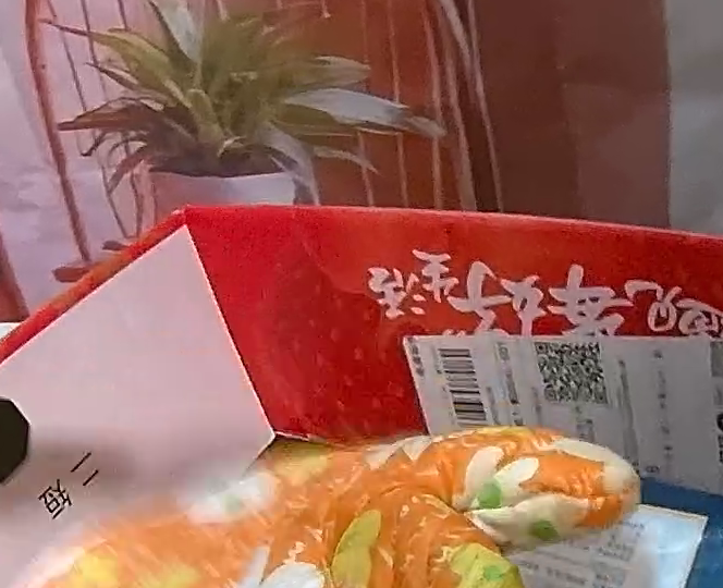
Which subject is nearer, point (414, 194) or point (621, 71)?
point (621, 71)

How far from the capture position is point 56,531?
27.4cm

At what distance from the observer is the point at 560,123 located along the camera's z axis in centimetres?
45.9

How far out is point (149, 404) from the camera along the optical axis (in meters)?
0.318

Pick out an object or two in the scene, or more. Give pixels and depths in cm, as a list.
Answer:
- red box (609, 281): 25.1 cm

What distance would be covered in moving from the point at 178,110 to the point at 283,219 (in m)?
0.322

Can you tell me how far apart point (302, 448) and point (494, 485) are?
0.205 m

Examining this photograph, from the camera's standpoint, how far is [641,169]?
0.448 meters

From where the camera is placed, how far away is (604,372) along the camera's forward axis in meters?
0.265

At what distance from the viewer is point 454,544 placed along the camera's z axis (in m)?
0.136

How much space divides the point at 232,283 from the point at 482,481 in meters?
0.197

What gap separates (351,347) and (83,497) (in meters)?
0.119

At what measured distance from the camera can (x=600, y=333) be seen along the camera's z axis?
260 mm

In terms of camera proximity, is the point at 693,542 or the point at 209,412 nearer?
the point at 693,542

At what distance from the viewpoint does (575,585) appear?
211mm

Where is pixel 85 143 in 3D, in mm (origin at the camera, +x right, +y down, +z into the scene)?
(-237, -136, 666)

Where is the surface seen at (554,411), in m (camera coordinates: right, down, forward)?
(0.069, 0.041, 0.283)

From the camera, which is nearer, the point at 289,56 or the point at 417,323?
the point at 417,323
